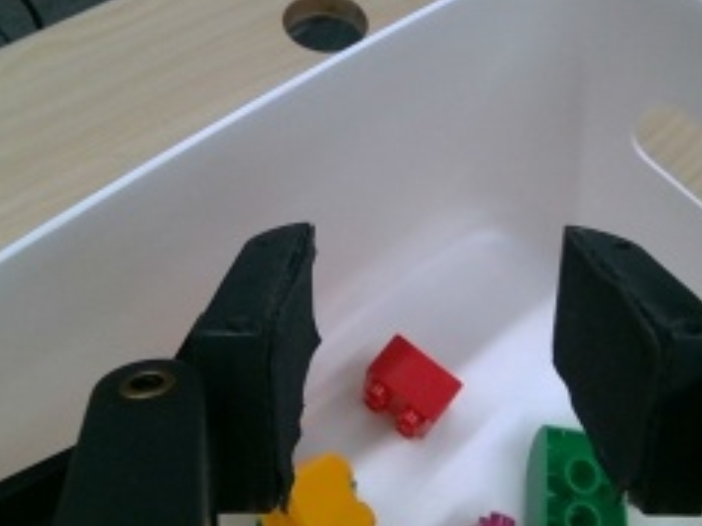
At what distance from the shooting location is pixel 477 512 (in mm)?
250

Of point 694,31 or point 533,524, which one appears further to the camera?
point 533,524

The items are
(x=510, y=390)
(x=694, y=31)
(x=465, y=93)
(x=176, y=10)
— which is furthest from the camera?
(x=176, y=10)

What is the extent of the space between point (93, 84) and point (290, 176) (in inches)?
8.05

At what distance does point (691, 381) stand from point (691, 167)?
0.321 metres

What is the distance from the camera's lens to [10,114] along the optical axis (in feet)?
1.068

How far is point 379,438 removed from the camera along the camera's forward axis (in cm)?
26.0

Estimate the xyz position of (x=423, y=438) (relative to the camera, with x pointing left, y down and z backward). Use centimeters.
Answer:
(-3.0, 7.1, -26.2)

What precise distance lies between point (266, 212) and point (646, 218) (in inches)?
5.87

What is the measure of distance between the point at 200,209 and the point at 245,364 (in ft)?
0.323

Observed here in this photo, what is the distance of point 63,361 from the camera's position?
0.168 metres

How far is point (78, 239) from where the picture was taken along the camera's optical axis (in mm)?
140

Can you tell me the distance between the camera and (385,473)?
25.5cm

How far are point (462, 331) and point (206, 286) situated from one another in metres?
0.129

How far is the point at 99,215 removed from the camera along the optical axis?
0.140 meters

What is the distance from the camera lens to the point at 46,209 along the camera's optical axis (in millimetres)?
302

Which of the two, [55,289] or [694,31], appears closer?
[55,289]

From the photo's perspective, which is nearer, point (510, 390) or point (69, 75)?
point (510, 390)

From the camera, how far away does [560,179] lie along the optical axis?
0.870 ft

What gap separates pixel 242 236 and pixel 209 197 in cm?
2.8

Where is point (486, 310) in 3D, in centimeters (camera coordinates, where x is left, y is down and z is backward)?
(-6.1, 2.1, -28.7)

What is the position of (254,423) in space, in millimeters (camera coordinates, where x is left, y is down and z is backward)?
(11, 19, -77)

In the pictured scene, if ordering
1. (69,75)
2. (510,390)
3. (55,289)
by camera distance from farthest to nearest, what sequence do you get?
(69,75), (510,390), (55,289)
